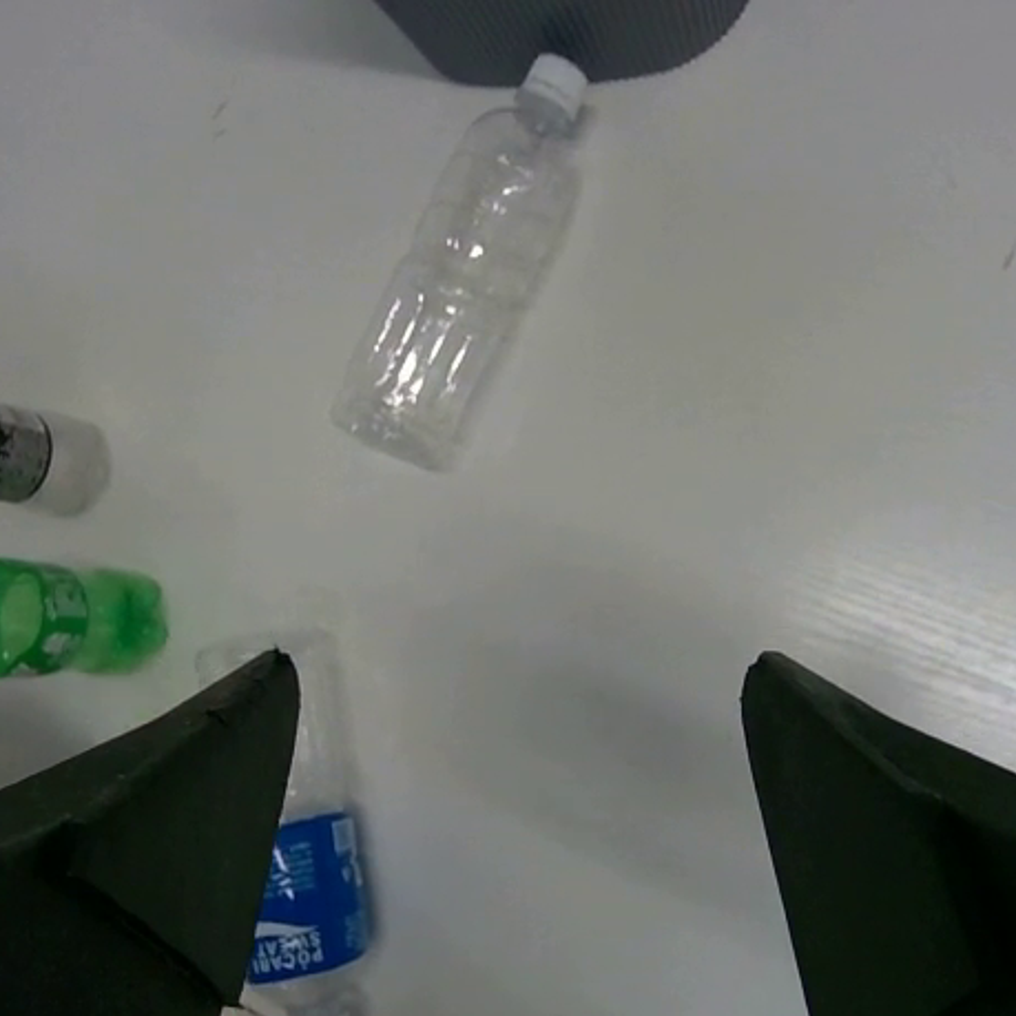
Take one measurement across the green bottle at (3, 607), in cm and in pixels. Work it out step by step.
Physical size ≈ 5.9 cm
Edges: (3, 558), (3, 676)
Apparent size = 676 − 558 = 118 px
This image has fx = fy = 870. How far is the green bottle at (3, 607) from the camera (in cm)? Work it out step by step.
Depth = focal length × physical size / apparent size = 870 × 5.9 / 118 = 43.5 cm
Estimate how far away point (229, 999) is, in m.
0.115
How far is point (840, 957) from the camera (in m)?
0.105
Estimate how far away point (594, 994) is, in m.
0.403
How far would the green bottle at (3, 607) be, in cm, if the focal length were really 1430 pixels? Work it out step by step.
Depth = focal length × physical size / apparent size = 1430 × 5.9 / 118 = 71.5 cm
